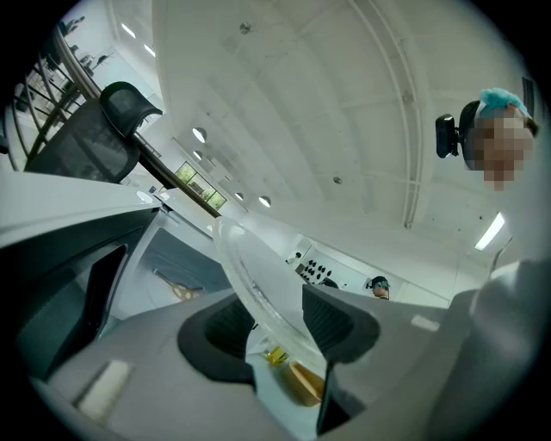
<question>Depth estimate for point (327, 165), please.</question>
<answer>3.05 metres.</answer>
<question>Depth estimate for point (276, 192), please.</question>
<answer>5.30 metres.</answer>
<question>Depth estimate for point (329, 139), please.</question>
<answer>2.44 metres.</answer>
<question>Depth estimate for point (364, 275), please.</question>
<answer>3.89 metres.</answer>
<question>Depth estimate for point (188, 220), please.</question>
<answer>0.15 metres.</answer>
<question>Depth estimate for point (307, 263), please.</question>
<answer>5.37 metres.</answer>
